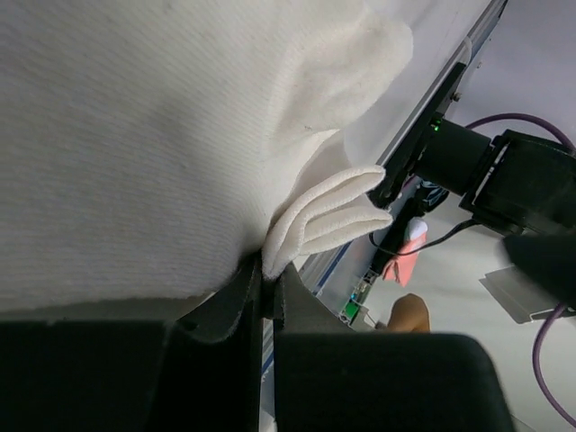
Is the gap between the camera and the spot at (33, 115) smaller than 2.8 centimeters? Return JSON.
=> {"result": false}
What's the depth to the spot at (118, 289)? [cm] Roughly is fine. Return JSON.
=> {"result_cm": 8}
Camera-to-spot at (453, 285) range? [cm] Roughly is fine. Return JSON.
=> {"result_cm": 84}
